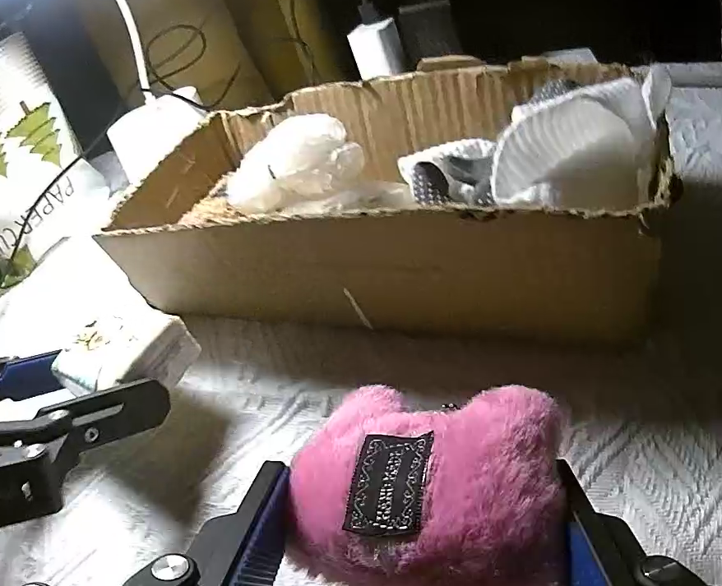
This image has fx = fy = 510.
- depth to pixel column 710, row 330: 0.16 m
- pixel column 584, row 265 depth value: 0.14 m
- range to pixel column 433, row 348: 0.20 m
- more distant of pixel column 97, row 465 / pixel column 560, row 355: Pixel column 97, row 465
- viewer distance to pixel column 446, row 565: 0.08 m
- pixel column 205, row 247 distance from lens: 0.20 m
